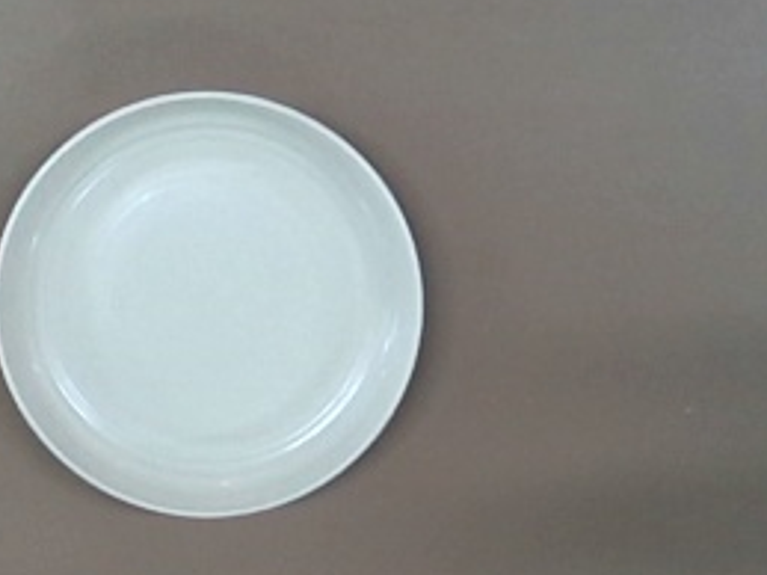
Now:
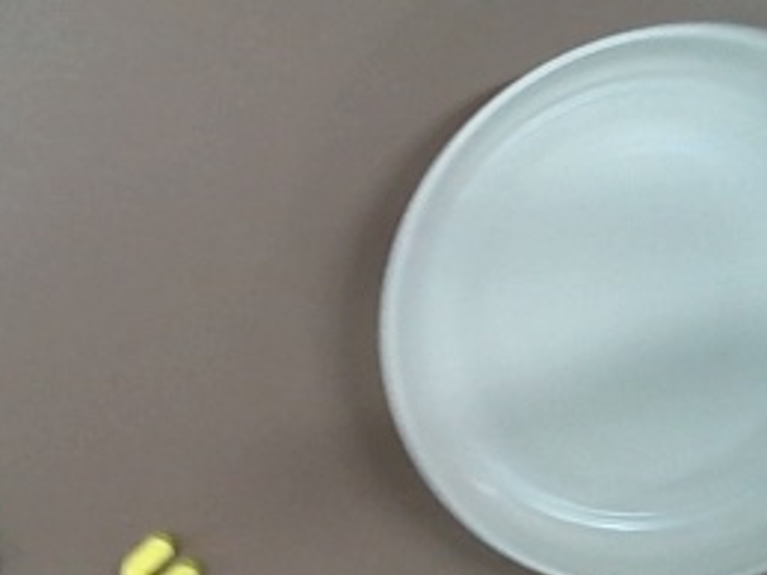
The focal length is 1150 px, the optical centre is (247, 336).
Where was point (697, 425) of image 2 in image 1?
[229, 396]
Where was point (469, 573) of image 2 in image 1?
[46, 476]
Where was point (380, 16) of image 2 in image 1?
[44, 42]
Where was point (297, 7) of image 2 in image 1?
out of view
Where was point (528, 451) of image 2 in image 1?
[100, 390]
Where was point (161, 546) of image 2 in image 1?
out of view
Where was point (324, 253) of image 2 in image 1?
out of view
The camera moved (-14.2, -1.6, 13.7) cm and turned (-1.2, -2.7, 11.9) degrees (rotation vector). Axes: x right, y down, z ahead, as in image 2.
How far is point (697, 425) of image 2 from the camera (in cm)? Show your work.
Same point in image 1: (229, 396)
Lens distortion: small
With the camera's turn undone = (229, 396) rotated by (1.2, 2.7, -11.9) degrees = (293, 369)
Disparity in x = 293 − 697 = -404 px
Pixels from centre = 293 − 247 = 46 px
Depth = (focal length × move right − pixels from centre × move ahead) ÷ disparity = (1150 × (-14.2) − 46 × 13.7) ÷ (-404) = (-16330 − 630.2) ÷ (-404) = -16960.2 ÷ (-404) = 42.0 cm
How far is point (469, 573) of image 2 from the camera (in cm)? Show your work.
Same point in image 1: (46, 476)
Lens distortion: small
With the camera's turn undone = (46, 476) rotated by (1.2, 2.7, -11.9) degrees = (132, 483)
Disparity in x = 132 − 469 = -337 px
Pixels from centre = 132 − 247 = -115 px
Depth = (focal length × move right − pixels from centre × move ahead) ÷ disparity = (1150 × (-14.2) − (-115) × 13.7) ÷ (-337) = (-16330 − (-1575.5)) ÷ (-337) = -14754.5 ÷ (-337) = 43.8 cm
